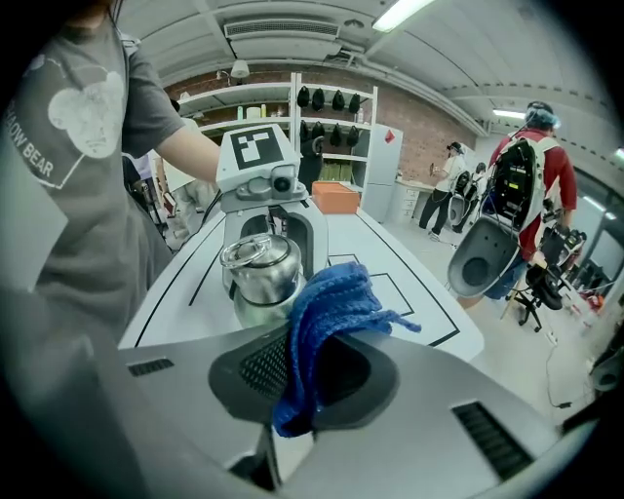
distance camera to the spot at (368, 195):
2.106 m.
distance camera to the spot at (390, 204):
2.531 m.
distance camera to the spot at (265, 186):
0.155 m.
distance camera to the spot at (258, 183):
0.155 m.
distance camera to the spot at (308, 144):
1.013 m.
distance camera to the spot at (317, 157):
0.965 m.
